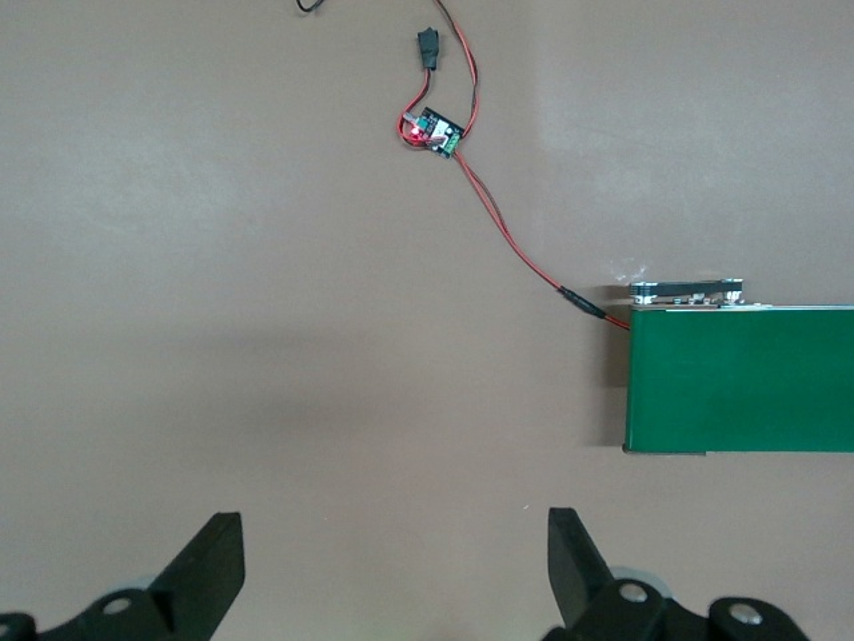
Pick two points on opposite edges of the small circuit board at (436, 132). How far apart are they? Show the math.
Physical span ≈ 5.0 cm
Edge pixels: (416, 120), (456, 145)
Span in pixels = √((456 − 416)² + (145 − 120)²) = 47 px
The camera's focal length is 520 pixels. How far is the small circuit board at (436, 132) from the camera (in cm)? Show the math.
Depth = focal length × physical span ÷ span in pixels = 520 × 5.0 ÷ 47 = 55.3 cm
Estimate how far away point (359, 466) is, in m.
0.632
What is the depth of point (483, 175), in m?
0.565
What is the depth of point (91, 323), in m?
0.622
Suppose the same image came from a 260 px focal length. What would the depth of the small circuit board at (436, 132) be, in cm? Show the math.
Depth = focal length × physical span ÷ span in pixels = 260 × 5.0 ÷ 47 = 27.7 cm
